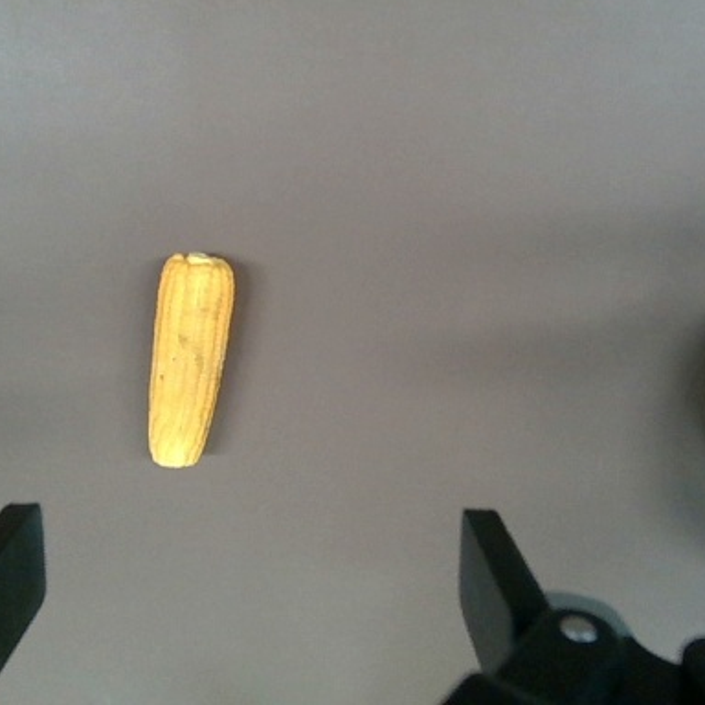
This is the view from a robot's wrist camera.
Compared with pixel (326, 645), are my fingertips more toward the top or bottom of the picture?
Top.
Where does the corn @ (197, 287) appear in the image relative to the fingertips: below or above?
Above.
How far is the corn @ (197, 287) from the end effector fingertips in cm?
31.5 cm.
